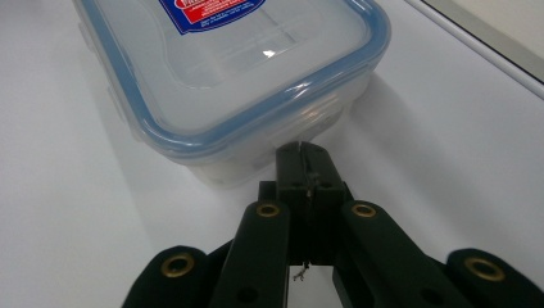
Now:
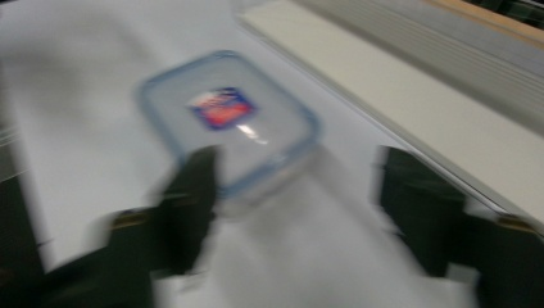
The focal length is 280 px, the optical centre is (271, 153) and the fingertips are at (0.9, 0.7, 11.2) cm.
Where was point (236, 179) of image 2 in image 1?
[222, 120]
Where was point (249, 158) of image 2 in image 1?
[252, 83]
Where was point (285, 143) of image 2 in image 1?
[319, 56]
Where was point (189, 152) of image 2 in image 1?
[141, 69]
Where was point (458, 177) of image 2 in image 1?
out of view
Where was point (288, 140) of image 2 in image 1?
[324, 52]
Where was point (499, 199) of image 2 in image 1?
out of view
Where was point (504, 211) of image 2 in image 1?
out of view
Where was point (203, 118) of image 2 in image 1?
[171, 8]
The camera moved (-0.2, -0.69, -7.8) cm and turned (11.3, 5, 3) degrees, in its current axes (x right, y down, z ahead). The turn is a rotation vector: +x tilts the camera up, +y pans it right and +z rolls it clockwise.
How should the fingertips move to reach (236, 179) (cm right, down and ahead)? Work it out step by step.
Same point in image 1: (222, 120)
Lens distortion: small
With the camera's turn undone = (222, 120) rotated by (-11.3, -5, -3) degrees = (196, 179)
Disparity in x = 196 - 236 = -40 px
Pixels from centre = 196 - 271 = -75 px
Depth = (focal length · move right - pixels from centre · move ahead) / disparity = (280 · (-0.2) - (-75) · (-7.8)) / (-40) = (-56 - 585) / (-40) = -641 / (-40) = 16.0 cm
Right of the camera = (x - centre x) · depth / focal length = (236 - 271) · 16.0 / 280 = -2.0 cm
Down from the camera = (y - centre y) · depth / focal length = (179 - 153) · 16.0 / 280 = 1.5 cm
From the fingertips = (right, down, depth) - fingertips = (-2.0, 1.5, 16.0) - (0.9, 0.7, 11.2) = (-2.9, 0.8, 4.8) cm
Would the fingertips close on that exact spot? no
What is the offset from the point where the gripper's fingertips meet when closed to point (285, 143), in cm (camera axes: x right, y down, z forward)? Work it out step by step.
Same point in image 1: (319, 56)
Lens distortion: small
With the camera's turn undone = (319, 56) rotated by (-11.3, -5, -3) degrees = (289, 114)
Disparity in y = 114 - 143 = -29 px
Pixels from centre = 114 - 153 = -39 px
Depth = (focal length · move down - pixels from centre · move ahead) / disparity = (280 · (-0.69) - (-39) · (-7.8)) / (-29) = (-193.2 - 304.2) / (-29) = -497.4 / (-29) = 17.2 cm
Right of the camera = (x - centre x) · depth / focal length = (285 - 271) · 17.2 / 280 = 0.9 cm
Down from the camera = (y - centre y) · depth / focal length = (143 - 153) · 17.2 / 280 = -0.6 cm
From the fingertips = (right, down, depth) - fingertips = (0.9, -0.6, 17.2) - (0.9, 0.7, 11.2) = (0.0, -1.3, 6.0) cm
Would the fingertips close on that exact spot? no
